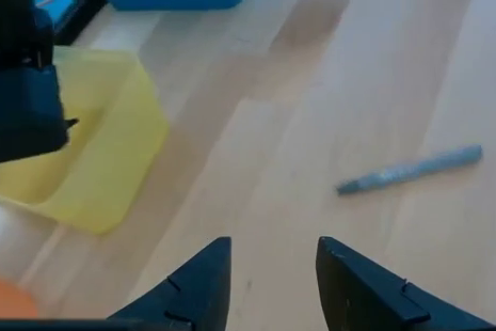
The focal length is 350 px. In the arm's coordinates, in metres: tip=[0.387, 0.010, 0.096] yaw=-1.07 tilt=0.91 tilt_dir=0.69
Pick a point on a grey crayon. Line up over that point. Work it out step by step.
Grey crayon: at (409, 170)
Spot straight below the gripper: (307, 322)
Offset right in the picture ≈ 0.074 m
Offset up in the picture ≈ 0.087 m
Picture right, in the arm's axes = (cos(yaw), sin(yaw)) = (cos(-1.07), sin(-1.07)) = (0.480, -0.877)
Picture up, in the arm's axes = (-sin(yaw), cos(yaw)) = (0.877, 0.480)
Move = offset right × picture right + offset up × picture up = 0.074 × (0.480, -0.877) + 0.087 × (0.877, 0.480) = (0.112, -0.023) m
New position = tip + move = (0.387, 0.010) + (0.112, -0.023) = (0.499, -0.013) m
Distance to move = √(0.112² + (-0.023)²) = 0.114 m
Lined up before moving (within 0.02 m)? 0.114 ≥ 0.02, so no
